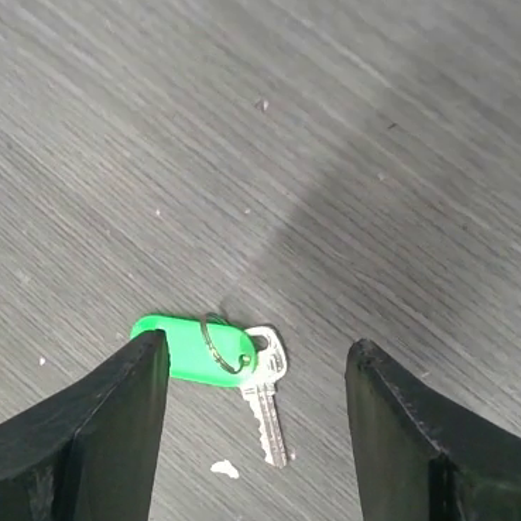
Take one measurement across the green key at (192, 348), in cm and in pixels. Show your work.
Actual size ≈ 2.3 cm
Edge pixels: (186, 380), (199, 319)
Size in the image = sqrt((199 - 186)^2 + (380 - 319)^2) = 62 px
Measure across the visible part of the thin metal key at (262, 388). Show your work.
Actual size ≈ 4.7 cm
Edge pixels: (262, 326), (264, 453)
Size in the image = sqrt((264 - 262)^2 + (453 - 326)^2) = 127 px
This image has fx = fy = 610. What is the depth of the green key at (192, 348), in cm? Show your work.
Depth = focal length * actual size / size in the image = 610 * 2.3 / 62 = 22.6 cm
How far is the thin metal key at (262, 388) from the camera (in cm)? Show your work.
Depth = focal length * actual size / size in the image = 610 * 4.7 / 127 = 22.6 cm
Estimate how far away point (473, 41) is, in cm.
18.1
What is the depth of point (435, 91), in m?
0.186
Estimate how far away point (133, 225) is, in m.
0.219
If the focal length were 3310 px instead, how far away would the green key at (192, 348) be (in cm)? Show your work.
Depth = focal length * actual size / size in the image = 3310 * 2.3 / 62 = 122.8 cm
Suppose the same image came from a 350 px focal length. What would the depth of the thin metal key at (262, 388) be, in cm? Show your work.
Depth = focal length * actual size / size in the image = 350 * 4.7 / 127 = 13.0 cm
